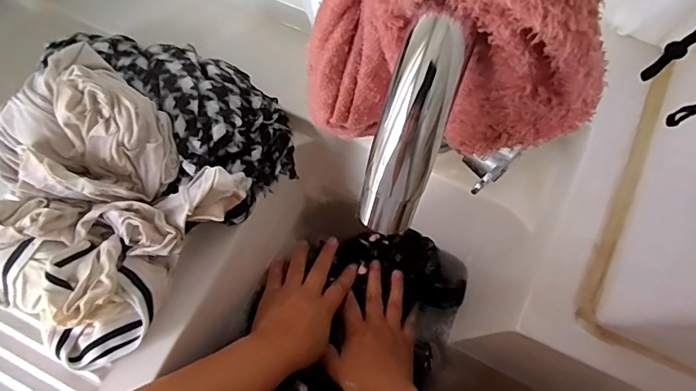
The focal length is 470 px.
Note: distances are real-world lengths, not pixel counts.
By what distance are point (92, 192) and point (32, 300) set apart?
0.369 ft

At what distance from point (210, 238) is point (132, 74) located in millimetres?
160

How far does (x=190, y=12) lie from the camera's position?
1.685ft

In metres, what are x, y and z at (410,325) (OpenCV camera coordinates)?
(0.073, 0.151, 0.548)

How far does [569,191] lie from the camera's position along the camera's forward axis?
39.4 cm

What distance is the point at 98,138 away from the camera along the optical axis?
0.357 m

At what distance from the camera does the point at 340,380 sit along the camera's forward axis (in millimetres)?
497

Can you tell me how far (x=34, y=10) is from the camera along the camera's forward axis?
1.698 feet

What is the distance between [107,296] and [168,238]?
0.229ft

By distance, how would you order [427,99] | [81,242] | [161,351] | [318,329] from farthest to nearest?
[318,329], [161,351], [81,242], [427,99]

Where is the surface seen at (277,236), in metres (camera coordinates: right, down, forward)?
(-0.081, 0.047, 0.548)

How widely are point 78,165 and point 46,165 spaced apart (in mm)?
31

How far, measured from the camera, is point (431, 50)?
0.147m

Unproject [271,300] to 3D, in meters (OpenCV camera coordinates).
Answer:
(-0.083, 0.114, 0.514)

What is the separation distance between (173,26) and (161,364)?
0.351 metres

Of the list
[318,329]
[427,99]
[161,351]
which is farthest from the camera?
[318,329]

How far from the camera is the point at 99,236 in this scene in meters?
0.396

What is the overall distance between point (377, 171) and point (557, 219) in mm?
280

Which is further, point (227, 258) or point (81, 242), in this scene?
point (227, 258)

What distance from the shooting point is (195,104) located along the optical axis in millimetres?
385

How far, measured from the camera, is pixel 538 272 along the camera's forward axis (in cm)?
37.5

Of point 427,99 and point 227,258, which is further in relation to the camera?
point 227,258
